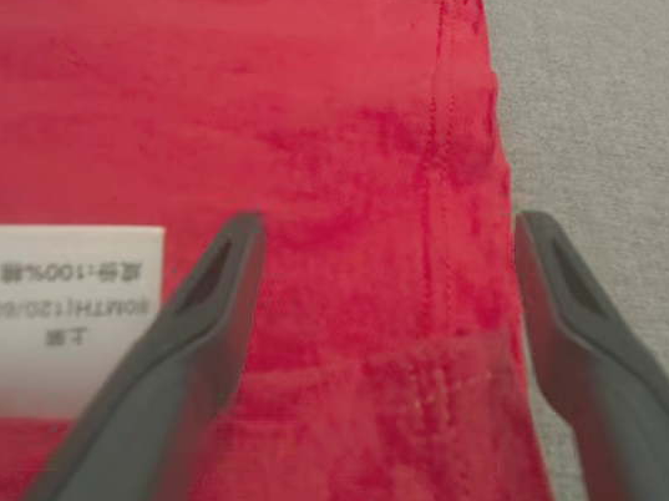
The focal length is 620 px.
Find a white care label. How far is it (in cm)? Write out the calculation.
Pixel: (62, 281)
Opposite edges: (57, 418), (63, 226)
Size in pixels = √((63 - 57)² + (418 - 226)²) = 192 px
Actual size ≈ 2.8 cm
Depth = focal length · actual size / size in pixels = 620 · 2.8 / 192 = 9.0 cm
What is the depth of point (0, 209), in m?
0.120
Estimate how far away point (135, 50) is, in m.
0.162
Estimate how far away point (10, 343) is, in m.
0.080
